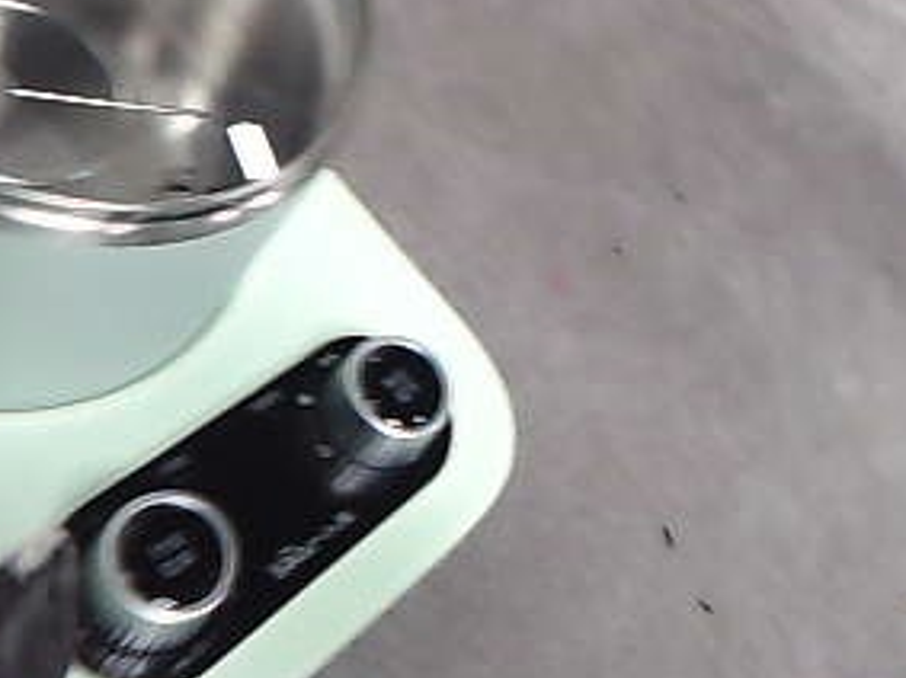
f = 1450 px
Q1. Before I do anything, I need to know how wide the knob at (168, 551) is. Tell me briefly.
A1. Looks like 3.9 centimetres.

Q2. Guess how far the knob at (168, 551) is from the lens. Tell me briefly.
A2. 34.9 centimetres.

